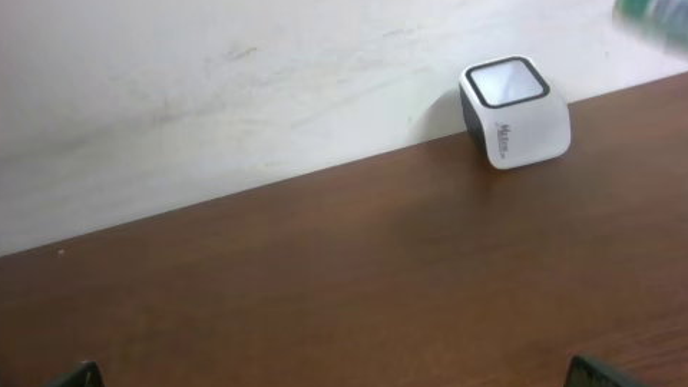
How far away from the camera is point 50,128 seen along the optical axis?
0.592m

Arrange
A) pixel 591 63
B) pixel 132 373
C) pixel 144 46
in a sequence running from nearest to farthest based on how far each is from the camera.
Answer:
pixel 132 373 < pixel 144 46 < pixel 591 63

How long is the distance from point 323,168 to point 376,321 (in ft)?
1.066

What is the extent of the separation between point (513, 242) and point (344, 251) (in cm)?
15.6

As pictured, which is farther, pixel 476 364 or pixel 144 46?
pixel 144 46

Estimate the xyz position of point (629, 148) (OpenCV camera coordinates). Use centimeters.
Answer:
(30.3, -4.7, 49.7)

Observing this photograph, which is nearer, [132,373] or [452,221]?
[132,373]

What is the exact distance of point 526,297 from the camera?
342 mm

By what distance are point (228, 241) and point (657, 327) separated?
16.10 inches

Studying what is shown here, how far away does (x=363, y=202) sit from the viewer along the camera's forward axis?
0.532 m

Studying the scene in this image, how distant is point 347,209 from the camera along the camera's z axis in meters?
0.527

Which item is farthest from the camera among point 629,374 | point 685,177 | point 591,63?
point 591,63

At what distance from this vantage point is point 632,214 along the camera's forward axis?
0.399 metres

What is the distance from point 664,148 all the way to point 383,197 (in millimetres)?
292

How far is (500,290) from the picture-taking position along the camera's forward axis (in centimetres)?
35.6

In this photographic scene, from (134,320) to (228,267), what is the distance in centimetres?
10.3

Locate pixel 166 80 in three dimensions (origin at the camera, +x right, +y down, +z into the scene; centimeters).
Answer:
(-22.0, -13.9, 58.1)

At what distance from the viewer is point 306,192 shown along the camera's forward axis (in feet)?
1.939

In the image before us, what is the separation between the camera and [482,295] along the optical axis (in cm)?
35.4

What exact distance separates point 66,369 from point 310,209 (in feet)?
0.950

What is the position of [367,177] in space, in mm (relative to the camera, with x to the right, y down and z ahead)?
(29, -20, 590)

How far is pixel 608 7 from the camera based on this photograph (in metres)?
0.590

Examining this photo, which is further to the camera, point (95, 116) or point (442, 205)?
point (95, 116)
